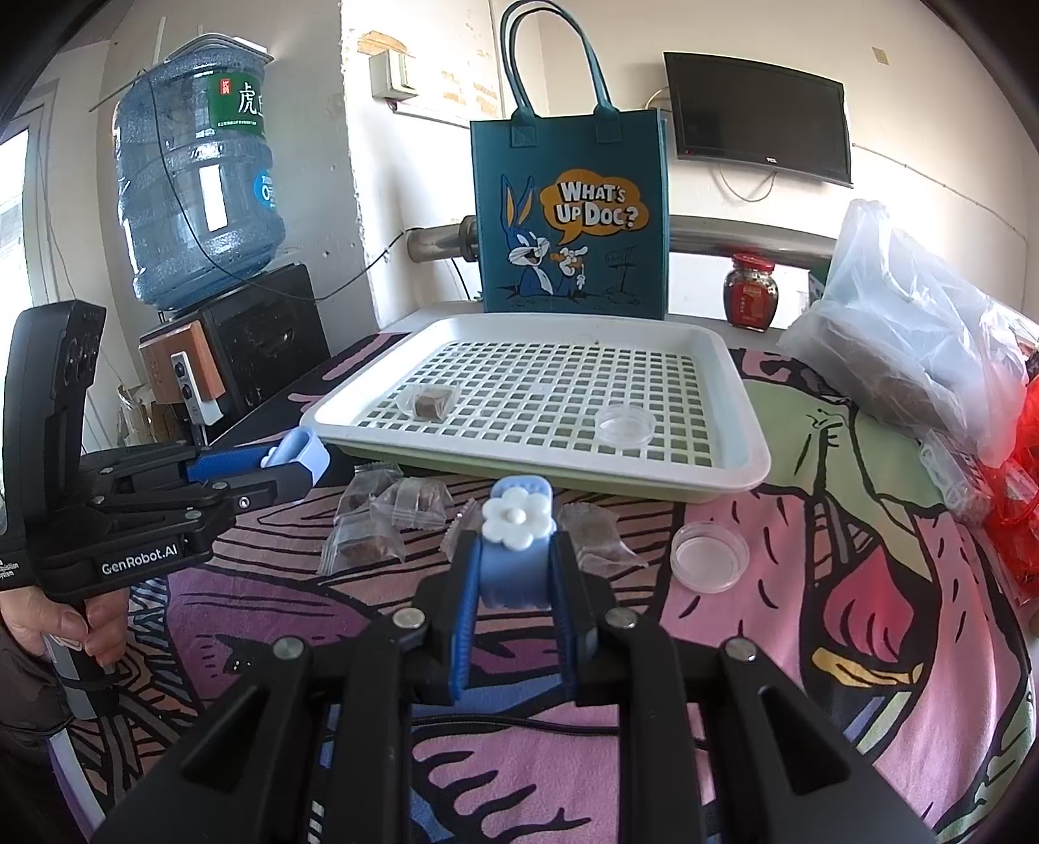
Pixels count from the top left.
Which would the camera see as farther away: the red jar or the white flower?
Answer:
The red jar.
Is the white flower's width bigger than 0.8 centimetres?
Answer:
Yes.
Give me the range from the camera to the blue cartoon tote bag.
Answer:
44.5 centimetres.
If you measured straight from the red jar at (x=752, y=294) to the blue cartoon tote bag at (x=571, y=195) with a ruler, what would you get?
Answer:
27.4 centimetres.
